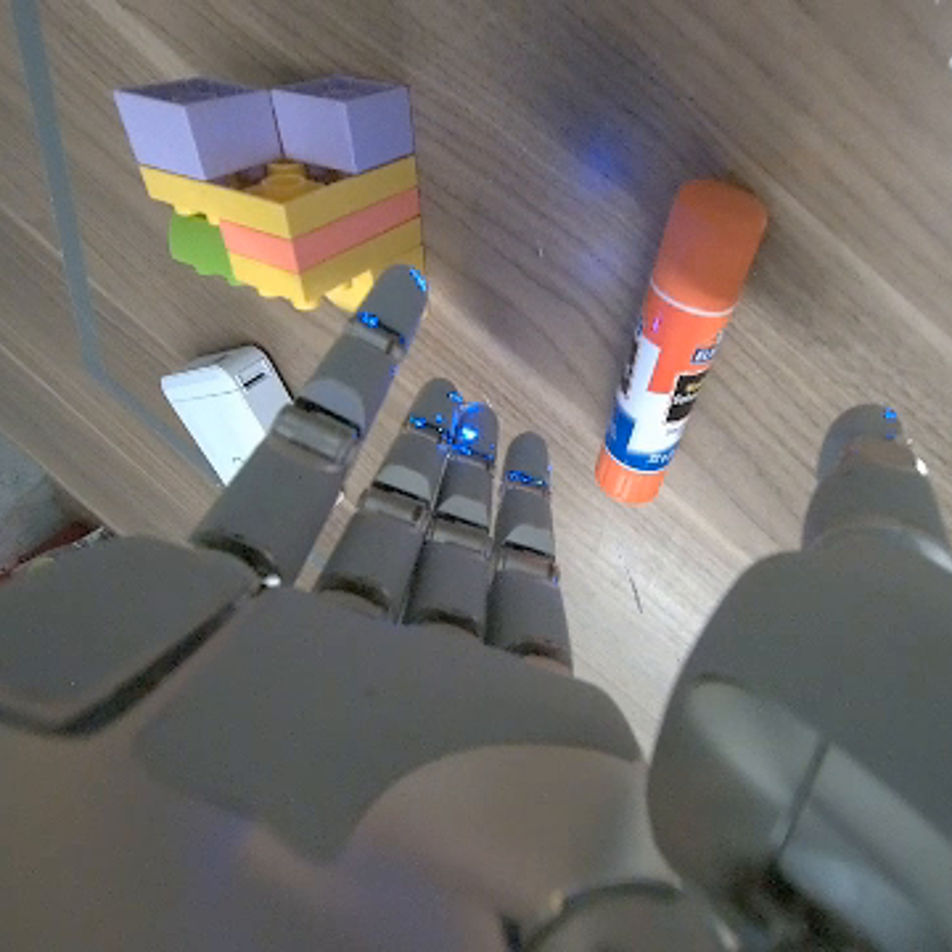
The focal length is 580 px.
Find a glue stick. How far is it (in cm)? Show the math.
Pixel: (678, 345)
Edges: (624, 500), (729, 184)
Span in pixels = sqrt((729 - 624)**2 + (500 - 184)**2) = 333 px
Actual span ~ 10.4 cm
Depth = focal length * actual span / span in pixels = 580 * 10.4 / 333 = 18.1 cm
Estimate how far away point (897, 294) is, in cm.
16.8
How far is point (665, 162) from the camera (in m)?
0.177
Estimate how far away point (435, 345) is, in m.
0.261
